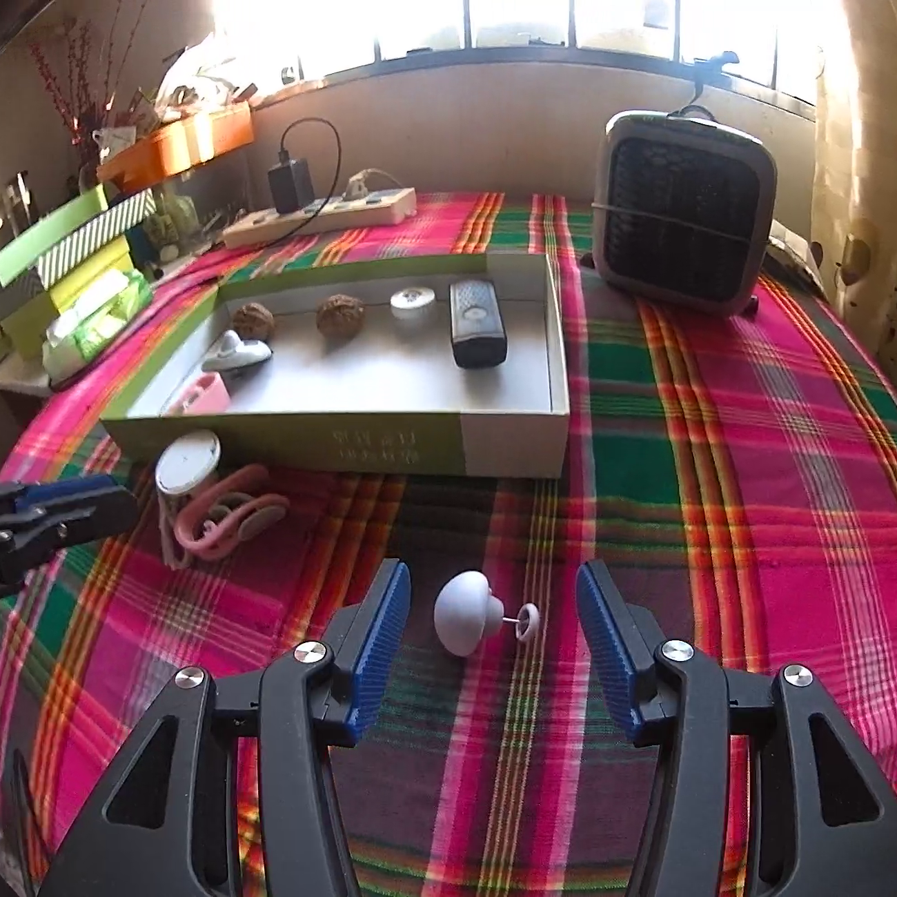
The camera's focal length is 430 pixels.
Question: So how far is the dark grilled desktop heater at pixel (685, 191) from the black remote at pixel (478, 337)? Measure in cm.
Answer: 15.9

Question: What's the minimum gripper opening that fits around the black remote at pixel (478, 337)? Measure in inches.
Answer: 1.0

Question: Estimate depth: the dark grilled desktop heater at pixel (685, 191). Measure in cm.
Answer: 19.5

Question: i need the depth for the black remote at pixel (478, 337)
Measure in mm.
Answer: 197

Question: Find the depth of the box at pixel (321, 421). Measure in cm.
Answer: 14.9

